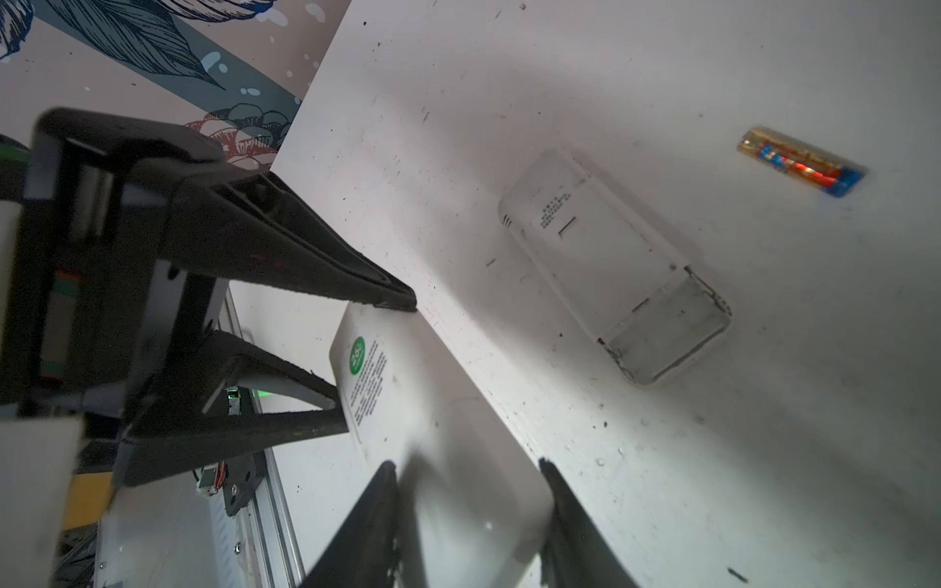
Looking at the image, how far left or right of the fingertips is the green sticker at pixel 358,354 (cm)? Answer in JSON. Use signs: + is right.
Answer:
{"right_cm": -4.5}
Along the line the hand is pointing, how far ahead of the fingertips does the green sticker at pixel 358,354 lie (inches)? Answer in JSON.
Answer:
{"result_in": 2.0}
